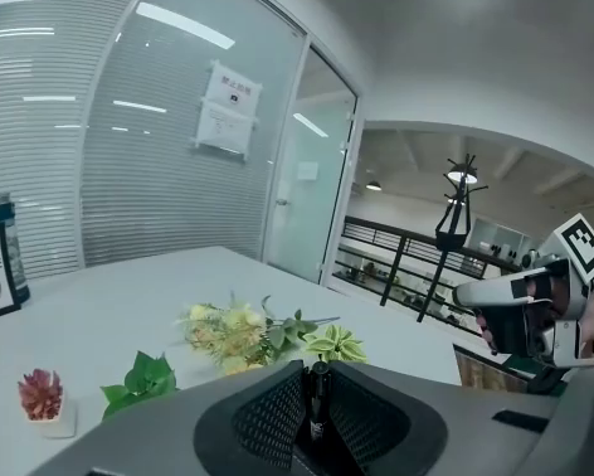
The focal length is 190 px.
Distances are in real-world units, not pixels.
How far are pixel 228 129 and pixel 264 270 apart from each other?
851 mm

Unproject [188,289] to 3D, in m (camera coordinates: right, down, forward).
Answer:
(-0.296, 0.130, 0.469)

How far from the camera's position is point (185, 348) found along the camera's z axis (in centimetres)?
27.4

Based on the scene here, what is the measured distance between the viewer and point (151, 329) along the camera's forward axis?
0.295 m

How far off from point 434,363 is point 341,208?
186.4cm

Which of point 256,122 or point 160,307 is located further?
point 256,122

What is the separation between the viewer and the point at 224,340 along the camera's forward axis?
0.219 meters

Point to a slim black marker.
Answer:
(317,397)

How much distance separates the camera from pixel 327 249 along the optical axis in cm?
213.2

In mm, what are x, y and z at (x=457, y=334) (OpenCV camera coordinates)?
(1886, 1088, 1598)

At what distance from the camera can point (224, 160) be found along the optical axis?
1.062m

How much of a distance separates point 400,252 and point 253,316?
1905 millimetres

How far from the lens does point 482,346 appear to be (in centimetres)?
133.5

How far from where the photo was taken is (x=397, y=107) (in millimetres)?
1736

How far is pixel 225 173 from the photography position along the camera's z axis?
108.7 cm

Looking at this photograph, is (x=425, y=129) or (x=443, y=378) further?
(x=425, y=129)

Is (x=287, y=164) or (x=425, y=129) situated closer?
(x=425, y=129)

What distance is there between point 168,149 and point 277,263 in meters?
1.979
